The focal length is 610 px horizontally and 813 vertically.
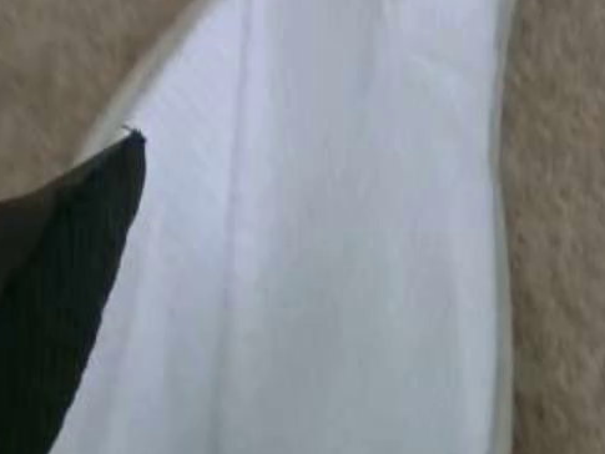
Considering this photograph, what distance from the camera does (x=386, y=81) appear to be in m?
0.152

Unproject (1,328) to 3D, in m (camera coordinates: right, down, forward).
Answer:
(-0.037, 0.009, 0.076)

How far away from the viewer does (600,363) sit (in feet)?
0.548

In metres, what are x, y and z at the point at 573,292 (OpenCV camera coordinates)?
(0.081, 0.015, 0.175)

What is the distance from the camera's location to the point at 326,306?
127 millimetres

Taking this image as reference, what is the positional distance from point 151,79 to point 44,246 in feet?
0.263

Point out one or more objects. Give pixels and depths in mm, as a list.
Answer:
- slipper [343,208]: 131 mm

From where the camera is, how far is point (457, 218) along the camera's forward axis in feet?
0.498

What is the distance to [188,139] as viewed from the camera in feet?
0.482

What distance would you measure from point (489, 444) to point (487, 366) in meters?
0.013

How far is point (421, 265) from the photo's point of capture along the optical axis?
0.141 m

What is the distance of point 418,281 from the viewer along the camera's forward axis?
14.0 cm

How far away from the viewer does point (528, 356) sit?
0.529ft

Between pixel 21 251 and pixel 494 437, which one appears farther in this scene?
pixel 494 437

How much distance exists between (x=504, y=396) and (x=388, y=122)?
57mm

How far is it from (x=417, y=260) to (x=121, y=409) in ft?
0.227

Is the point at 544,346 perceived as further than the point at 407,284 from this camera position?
Yes

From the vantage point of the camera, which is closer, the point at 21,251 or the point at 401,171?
the point at 21,251
